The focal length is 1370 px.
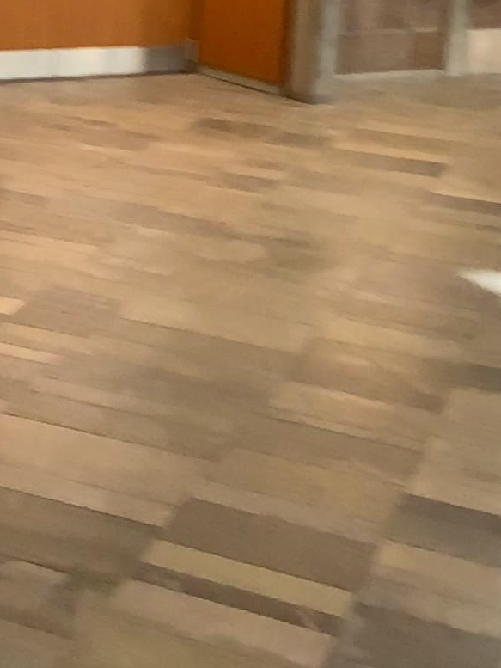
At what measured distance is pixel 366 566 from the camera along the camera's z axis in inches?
121

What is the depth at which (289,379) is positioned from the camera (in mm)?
3971

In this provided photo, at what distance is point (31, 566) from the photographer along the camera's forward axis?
115 inches

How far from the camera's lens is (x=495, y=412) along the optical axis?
387cm

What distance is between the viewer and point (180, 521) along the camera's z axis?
10.4ft

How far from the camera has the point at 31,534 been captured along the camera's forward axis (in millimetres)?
3055
